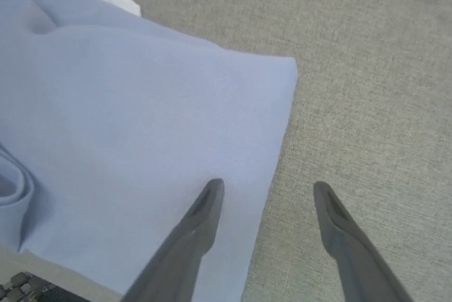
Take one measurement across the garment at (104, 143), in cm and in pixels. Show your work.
Real size ≈ 16.2 cm
Edges: (71, 269), (138, 17)
Size in pixels = √((138 − 71)² + (269 − 17)²) = 261 px
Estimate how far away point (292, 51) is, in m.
0.134
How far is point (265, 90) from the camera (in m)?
0.123
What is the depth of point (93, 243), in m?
0.137
